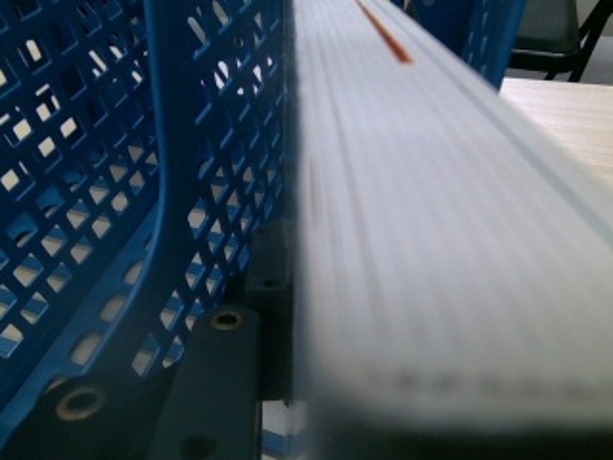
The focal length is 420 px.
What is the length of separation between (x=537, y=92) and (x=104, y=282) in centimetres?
36.3

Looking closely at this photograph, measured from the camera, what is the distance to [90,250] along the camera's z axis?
0.737ft

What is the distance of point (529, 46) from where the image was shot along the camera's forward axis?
98.2 cm

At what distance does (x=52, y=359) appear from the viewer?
201 millimetres

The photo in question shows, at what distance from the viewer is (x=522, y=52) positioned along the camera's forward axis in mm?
988

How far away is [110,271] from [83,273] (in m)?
0.016

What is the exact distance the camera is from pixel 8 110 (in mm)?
156

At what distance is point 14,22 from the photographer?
0.152m

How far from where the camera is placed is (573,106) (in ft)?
1.129

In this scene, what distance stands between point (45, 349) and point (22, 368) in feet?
0.045

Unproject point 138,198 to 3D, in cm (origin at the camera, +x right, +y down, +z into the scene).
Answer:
(-10.5, -2.0, 25.5)

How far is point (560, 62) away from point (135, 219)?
3.533 ft

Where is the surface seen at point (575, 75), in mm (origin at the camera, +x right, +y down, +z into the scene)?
(626, -360, 1005)

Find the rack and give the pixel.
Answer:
(192, 144)

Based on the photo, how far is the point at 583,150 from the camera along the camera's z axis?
1.002ft
